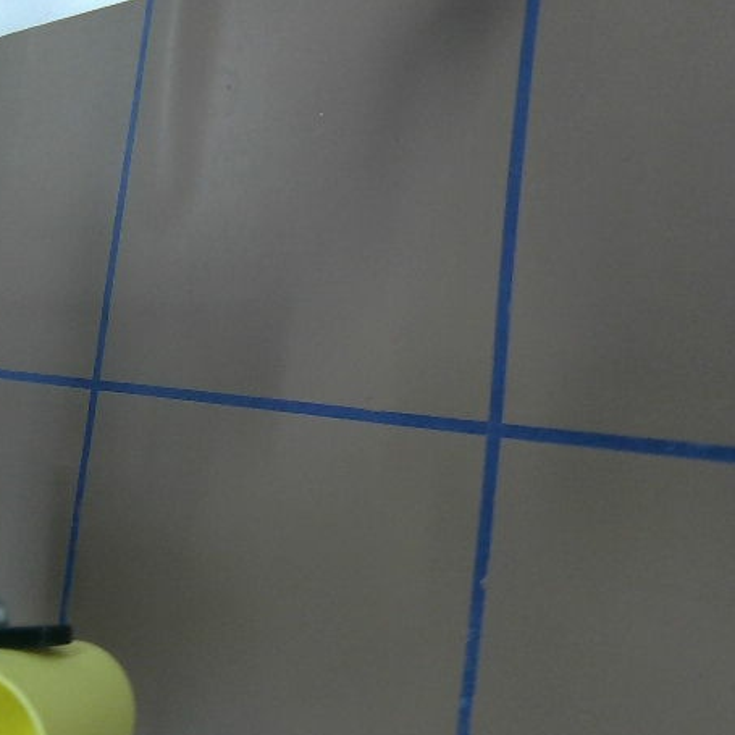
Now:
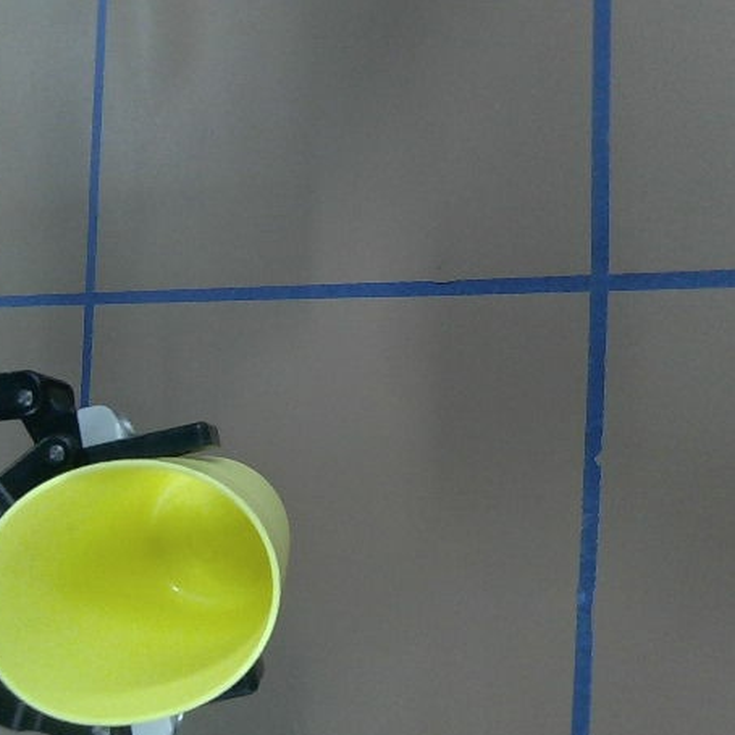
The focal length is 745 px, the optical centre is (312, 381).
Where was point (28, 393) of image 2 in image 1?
moved
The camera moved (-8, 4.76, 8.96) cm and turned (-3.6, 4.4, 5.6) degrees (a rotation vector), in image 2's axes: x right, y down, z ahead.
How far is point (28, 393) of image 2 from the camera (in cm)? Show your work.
Same point in image 1: it moved, so can't triangulate
Estimated depth ≈ 20.8 cm
